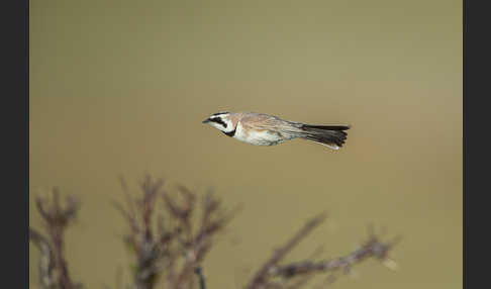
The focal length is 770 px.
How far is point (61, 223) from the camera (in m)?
0.704
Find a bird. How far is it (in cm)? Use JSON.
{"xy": [275, 129], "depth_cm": 89.0}
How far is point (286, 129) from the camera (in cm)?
88.6
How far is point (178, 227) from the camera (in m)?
0.694
